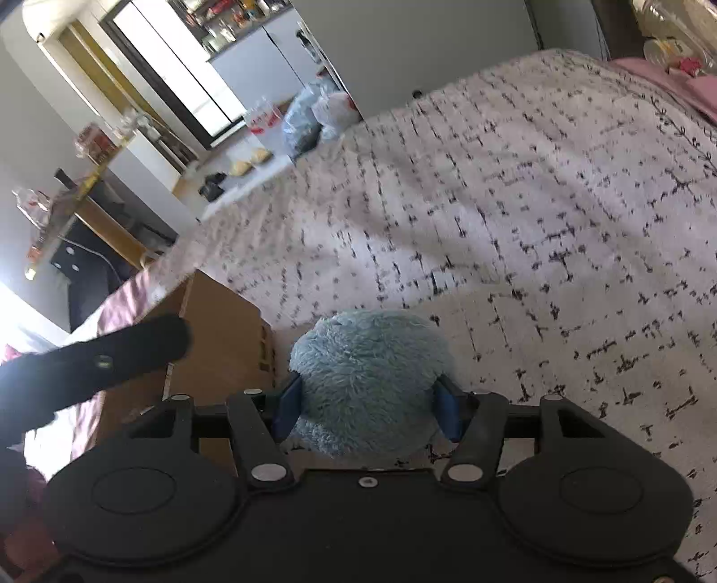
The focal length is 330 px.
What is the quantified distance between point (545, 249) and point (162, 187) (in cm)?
201.4

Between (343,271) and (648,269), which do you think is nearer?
(648,269)

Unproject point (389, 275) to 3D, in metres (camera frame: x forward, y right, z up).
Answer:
(0.294, 0.019, 0.018)

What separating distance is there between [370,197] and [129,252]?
95.8cm

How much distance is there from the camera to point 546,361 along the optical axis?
0.618 ft

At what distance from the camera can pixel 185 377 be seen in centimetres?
18.7

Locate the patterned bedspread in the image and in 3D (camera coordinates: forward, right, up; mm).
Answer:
[516, 202], at (275, 134, 85)

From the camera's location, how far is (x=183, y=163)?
8.766 ft

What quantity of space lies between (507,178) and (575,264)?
0.399ft

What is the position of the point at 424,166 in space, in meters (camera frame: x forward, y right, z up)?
(0.364, 0.064, 0.150)

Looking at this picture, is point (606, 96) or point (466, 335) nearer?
point (466, 335)

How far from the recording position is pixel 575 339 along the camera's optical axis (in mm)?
188

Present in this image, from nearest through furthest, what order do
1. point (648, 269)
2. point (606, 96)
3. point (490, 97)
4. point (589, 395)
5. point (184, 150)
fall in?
point (589, 395), point (648, 269), point (606, 96), point (490, 97), point (184, 150)

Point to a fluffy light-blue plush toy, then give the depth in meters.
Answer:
(368, 377), 0.124 meters

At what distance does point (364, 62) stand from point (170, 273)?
3.822ft

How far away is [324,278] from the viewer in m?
0.338

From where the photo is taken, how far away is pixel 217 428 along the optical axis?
83mm

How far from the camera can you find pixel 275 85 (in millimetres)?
2145

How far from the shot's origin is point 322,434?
0.122m
